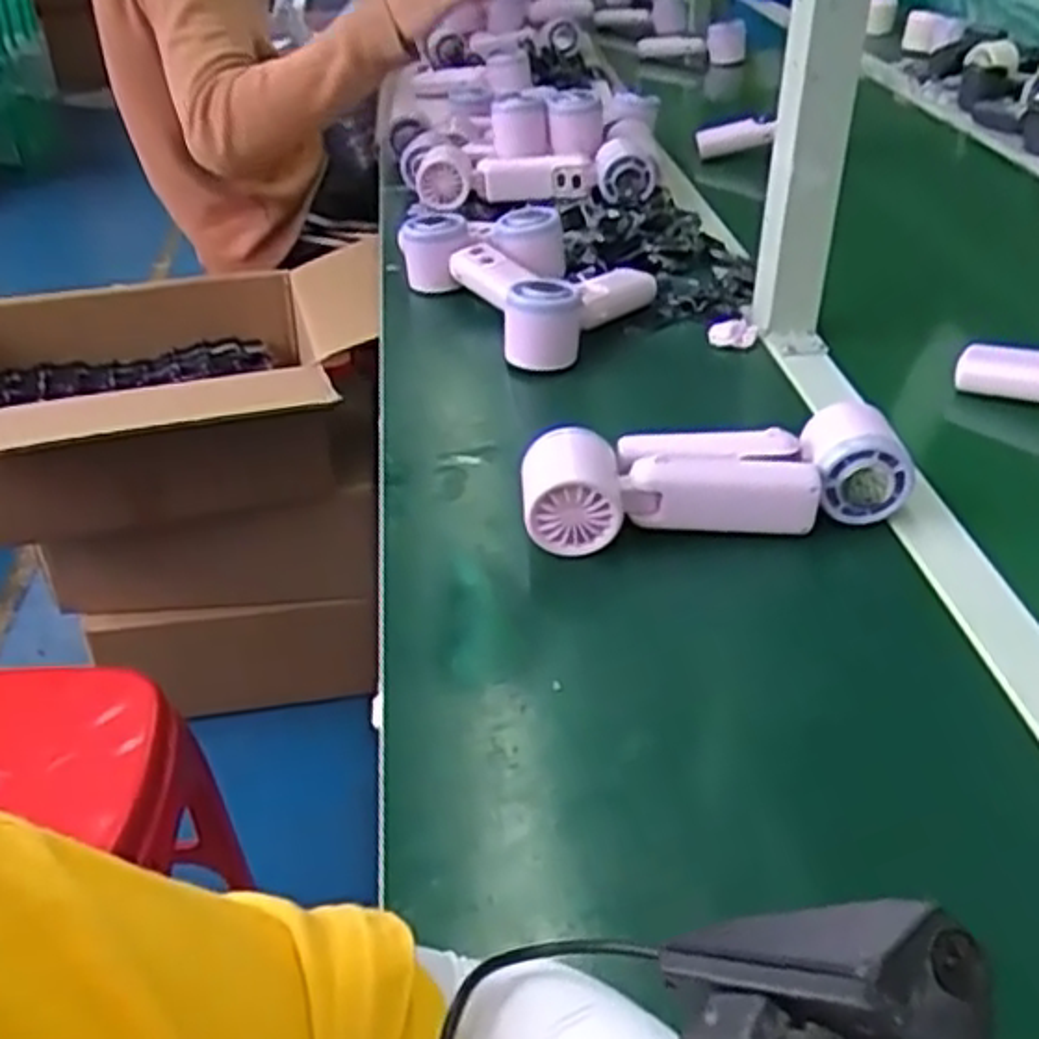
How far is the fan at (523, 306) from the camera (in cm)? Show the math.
Endpoints: (448, 266), (581, 328)
Real size ≈ 11.8 cm
Size in pixels = √((581 - 448)² + (328 - 266)²) = 147 px
Focal length ≈ 1050 px
Depth = focal length · real size / size in pixels = 1050 · 11.8 / 147 = 84.3 cm
